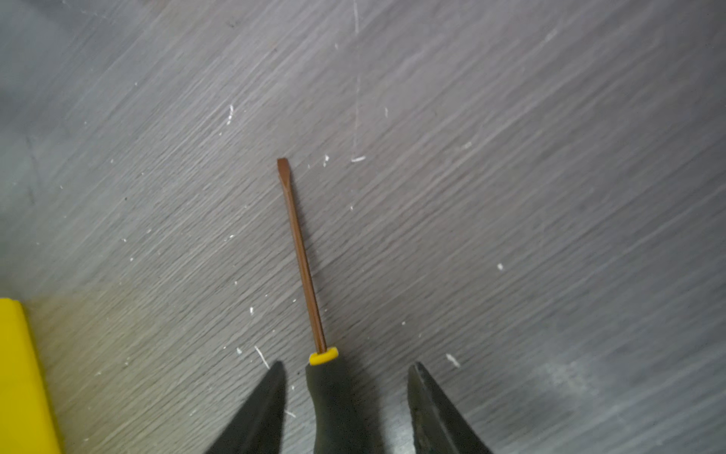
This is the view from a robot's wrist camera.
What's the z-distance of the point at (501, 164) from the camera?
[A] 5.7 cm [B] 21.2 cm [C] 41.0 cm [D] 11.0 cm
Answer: D
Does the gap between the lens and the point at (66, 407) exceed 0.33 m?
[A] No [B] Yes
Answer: A
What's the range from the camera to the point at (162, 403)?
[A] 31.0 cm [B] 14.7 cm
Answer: B
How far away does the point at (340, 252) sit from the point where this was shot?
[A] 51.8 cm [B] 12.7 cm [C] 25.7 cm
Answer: B
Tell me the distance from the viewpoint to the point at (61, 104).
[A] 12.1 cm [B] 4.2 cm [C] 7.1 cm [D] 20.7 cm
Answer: D
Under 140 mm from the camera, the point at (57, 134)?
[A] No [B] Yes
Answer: A
